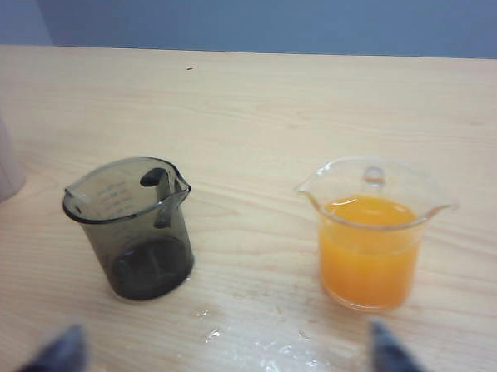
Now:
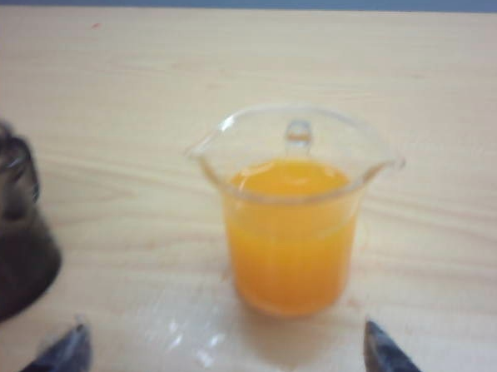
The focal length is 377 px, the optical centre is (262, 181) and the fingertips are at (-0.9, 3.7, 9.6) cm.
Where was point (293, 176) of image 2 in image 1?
[369, 208]
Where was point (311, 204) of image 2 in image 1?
[386, 231]
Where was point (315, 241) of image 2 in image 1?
[387, 258]
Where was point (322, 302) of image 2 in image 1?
[390, 303]
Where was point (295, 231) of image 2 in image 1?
[373, 249]
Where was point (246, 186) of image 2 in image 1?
[336, 214]
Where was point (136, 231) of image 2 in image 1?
[244, 241]
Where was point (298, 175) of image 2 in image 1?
[373, 208]
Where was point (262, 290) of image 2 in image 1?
[344, 289]
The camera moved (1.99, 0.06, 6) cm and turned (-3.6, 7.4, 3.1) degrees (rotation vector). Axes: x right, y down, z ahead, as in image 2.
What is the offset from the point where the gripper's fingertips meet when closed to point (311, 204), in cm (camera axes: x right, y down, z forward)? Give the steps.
In image 1: (386, 231)
Lens distortion: small, but the point shifts too little to triangulate reliably
Depth by eye ~ 12.5 cm
Right of the camera = (x - centre x) * depth / focal length = (311 - 262) * 12.5 / 377 = 1.6 cm
Down from the camera = (y - centre y) * depth / focal length = (204 - 181) * 12.5 / 377 = 0.8 cm
Offset = (right, down, depth) - fingertips = (1.6, 0.8, 12.5) - (-0.9, 3.7, 9.6) = (2.5, -2.9, 2.9) cm
Would the fingertips close on that exact spot? no
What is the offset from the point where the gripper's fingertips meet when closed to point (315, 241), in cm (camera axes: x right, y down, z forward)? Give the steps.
In image 1: (387, 258)
Lens distortion: small, but the point shifts too little to triangulate reliably
Depth by eye ~ 13.2 cm
Right of the camera = (x - centre x) * depth / focal length = (315 - 262) * 13.2 / 377 = 1.9 cm
Down from the camera = (y - centre y) * depth / focal length = (241 - 181) * 13.2 / 377 = 2.1 cm
Offset = (right, down, depth) - fingertips = (1.9, 2.1, 13.2) - (-0.9, 3.7, 9.6) = (2.8, -1.6, 3.6) cm
Would the fingertips close on that exact spot? no
